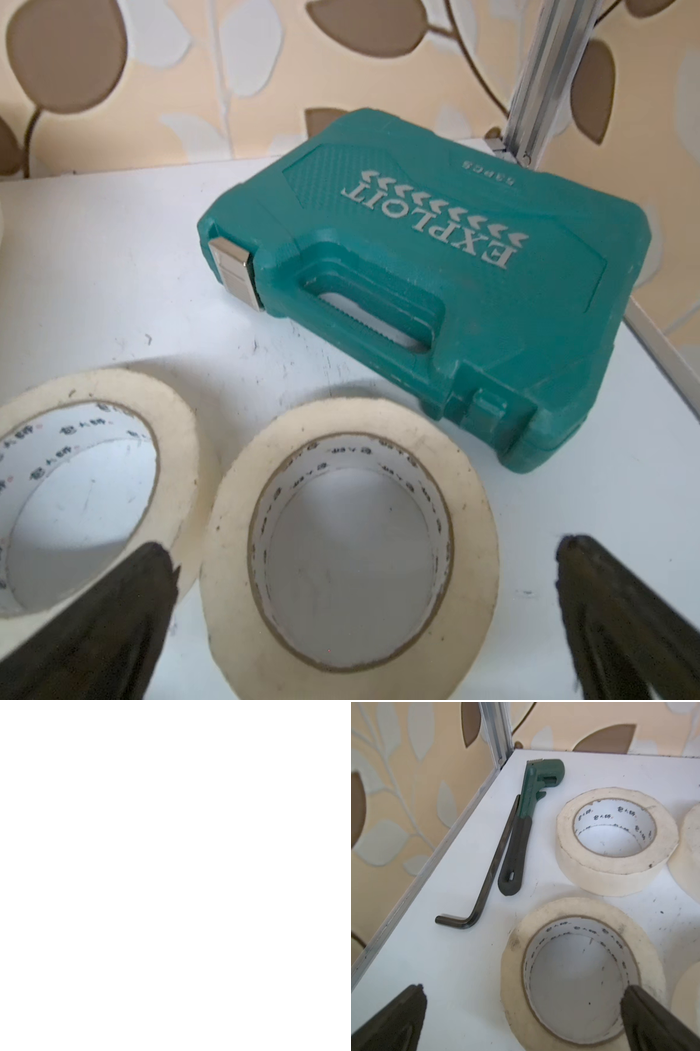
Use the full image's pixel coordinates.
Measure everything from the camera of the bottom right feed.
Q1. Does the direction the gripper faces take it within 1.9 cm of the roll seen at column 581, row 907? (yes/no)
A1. No.

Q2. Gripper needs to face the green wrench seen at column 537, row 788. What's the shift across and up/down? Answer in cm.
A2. 1.8 to the right and 6.4 up

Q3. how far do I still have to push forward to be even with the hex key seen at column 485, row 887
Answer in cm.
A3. 14.3

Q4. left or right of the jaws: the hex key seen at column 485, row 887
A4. left

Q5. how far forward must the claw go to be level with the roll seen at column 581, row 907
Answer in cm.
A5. 7.9

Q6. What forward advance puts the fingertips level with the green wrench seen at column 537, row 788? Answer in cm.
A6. 25.1

